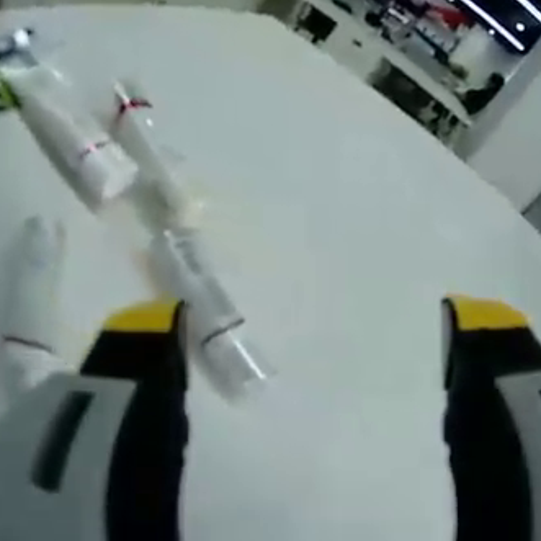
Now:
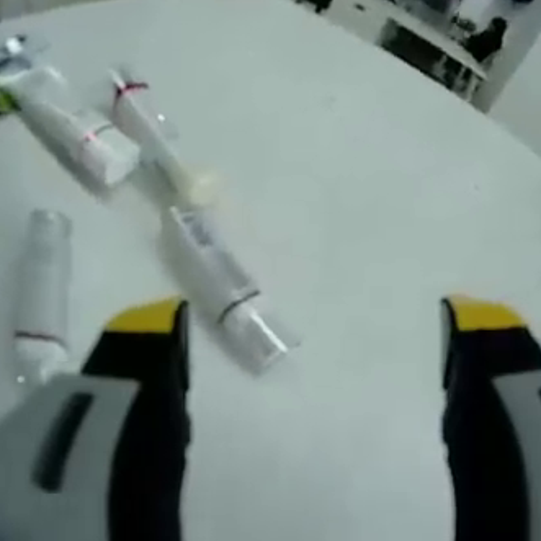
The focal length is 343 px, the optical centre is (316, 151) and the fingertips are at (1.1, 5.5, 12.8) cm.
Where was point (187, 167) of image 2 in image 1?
[183, 190]
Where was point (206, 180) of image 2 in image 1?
[200, 204]
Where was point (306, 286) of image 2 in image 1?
[285, 319]
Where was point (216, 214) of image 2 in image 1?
[206, 240]
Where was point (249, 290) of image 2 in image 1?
[233, 318]
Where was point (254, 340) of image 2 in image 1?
[235, 366]
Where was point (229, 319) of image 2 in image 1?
[212, 345]
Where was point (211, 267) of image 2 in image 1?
[199, 293]
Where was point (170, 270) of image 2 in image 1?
[161, 290]
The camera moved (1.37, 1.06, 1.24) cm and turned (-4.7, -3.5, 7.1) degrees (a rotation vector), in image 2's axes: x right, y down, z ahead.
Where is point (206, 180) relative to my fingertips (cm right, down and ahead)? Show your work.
In image 1: (200, 204)
Lens distortion: small
With the camera's turn undone = (200, 204) rotated by (4.7, 3.5, -7.1) degrees = (229, 187)
Disparity in x = 229 - 206 = 23 px
Pixels from centre = 229 - 316 = -87 px
Depth = (focal length * move right - pixels from centre * move ahead) / disparity = (343 * 1.37 - (-87) * 1.24) / 23 = (469.91 - (-107.88)) / 23 = 577.79 / 23 = 25.1 cm
Right of the camera ≈ -8.3 cm
Down from the camera ≈ 2.2 cm
Offset = (right, down, depth) - fingertips = (-8.3, 2.2, 25.1) - (1.1, 5.5, 12.8) = (-9.4, -3.3, 12.3) cm
Between the fingers? no
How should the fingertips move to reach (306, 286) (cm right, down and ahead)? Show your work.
In image 1: (285, 319)
Lens distortion: noticeable, but triangulation still works here
With the camera's turn undone = (285, 319) rotated by (4.7, 3.5, -7.1) degrees = (325, 286)
Disparity in x = 325 - 306 = 19 px
Pixels from centre = 325 - 316 = 9 px
Depth = (focal length * move right - pixels from centre * move ahead) / disparity = (343 * 1.37 - 9 * 1.24) / 19 = (469.91 - 11.16) / 19 = 458.75 / 19 = 24.1 cm
Right of the camera ≈ -0.7 cm
Down from the camera ≈ 10.1 cm
Offset = (right, down, depth) - fingertips = (-0.7, 10.1, 24.1) - (1.1, 5.5, 12.8) = (-1.8, 4.6, 11.3) cm
Between the fingers? no
